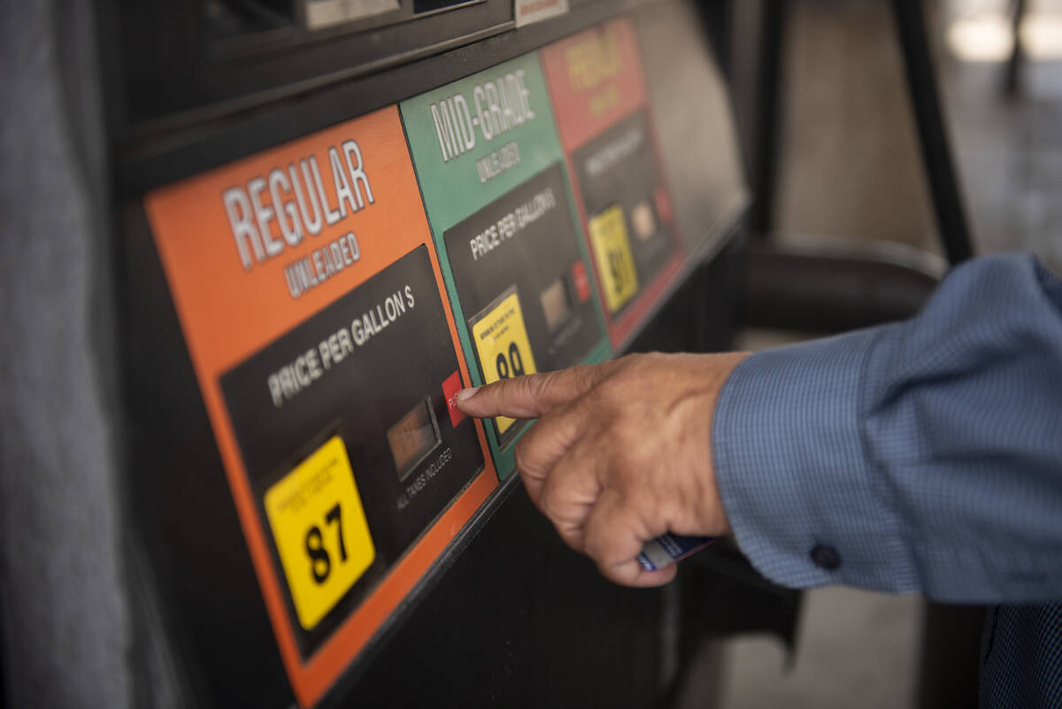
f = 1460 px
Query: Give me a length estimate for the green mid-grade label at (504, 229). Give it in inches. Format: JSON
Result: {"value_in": 7.3}
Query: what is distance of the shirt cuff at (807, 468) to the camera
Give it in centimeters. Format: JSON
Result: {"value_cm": 61.6}
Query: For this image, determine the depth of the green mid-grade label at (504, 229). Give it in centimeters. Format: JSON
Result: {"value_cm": 68.4}
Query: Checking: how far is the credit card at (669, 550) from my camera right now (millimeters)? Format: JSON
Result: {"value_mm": 634}
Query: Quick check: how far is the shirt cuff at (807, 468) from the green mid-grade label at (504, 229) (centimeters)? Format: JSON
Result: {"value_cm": 18.0}
